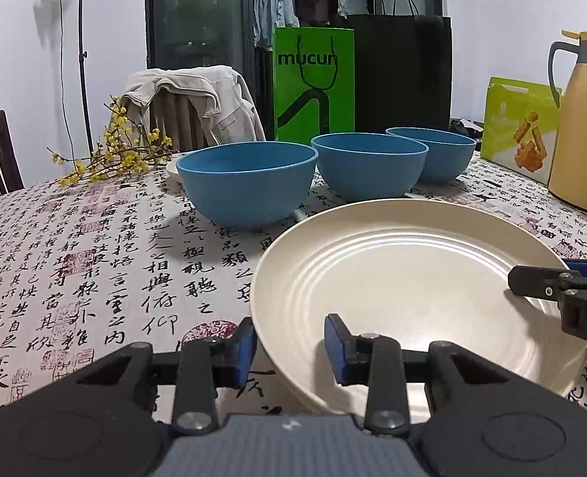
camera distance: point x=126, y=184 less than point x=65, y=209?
No.
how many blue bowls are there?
there are three blue bowls.
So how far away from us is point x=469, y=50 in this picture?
2.364 meters.
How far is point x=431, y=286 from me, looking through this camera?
0.212 meters.
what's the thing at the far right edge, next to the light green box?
it's a tan jug or flask with a dark handle.
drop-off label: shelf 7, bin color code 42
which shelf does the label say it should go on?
shelf 7
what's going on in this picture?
a black gripper is in front of a big cream dish on a table covered in chinese-style writing, with blue bowls, yellow flowers and a green bag further back.
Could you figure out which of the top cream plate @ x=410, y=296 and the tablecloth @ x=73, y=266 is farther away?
The tablecloth.
